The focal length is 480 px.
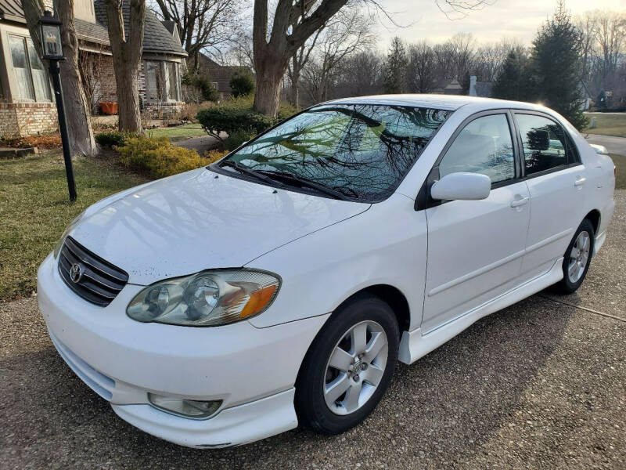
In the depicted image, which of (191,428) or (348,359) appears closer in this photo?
(191,428)

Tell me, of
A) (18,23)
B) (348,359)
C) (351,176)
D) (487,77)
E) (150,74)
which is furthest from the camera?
(487,77)

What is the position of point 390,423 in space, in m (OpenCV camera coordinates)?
(0.42, 1.01, 2.59)

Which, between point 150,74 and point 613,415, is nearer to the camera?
point 613,415

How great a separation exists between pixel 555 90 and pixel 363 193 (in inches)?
1099

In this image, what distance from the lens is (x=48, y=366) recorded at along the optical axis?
115 inches

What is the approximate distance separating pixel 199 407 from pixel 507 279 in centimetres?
233

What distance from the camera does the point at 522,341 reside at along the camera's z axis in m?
3.52

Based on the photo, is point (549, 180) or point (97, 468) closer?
point (97, 468)

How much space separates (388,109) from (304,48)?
4278 centimetres

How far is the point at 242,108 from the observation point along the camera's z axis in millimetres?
13094

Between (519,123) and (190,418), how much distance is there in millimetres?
3038

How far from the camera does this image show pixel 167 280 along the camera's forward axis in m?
2.08

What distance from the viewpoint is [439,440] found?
8.11 ft

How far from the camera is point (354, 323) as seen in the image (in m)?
2.32

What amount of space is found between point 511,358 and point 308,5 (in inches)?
511

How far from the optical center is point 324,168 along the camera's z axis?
9.72 ft

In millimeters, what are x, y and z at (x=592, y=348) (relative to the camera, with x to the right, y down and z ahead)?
(2024, 818, 3475)

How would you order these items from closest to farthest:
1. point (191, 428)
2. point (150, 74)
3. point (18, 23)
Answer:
point (191, 428) → point (18, 23) → point (150, 74)

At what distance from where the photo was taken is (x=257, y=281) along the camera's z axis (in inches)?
80.8

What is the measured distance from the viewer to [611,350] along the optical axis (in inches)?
136

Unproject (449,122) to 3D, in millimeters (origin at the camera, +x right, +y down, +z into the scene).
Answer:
(852, -700, 2996)

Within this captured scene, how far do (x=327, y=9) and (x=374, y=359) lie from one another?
11.3 m
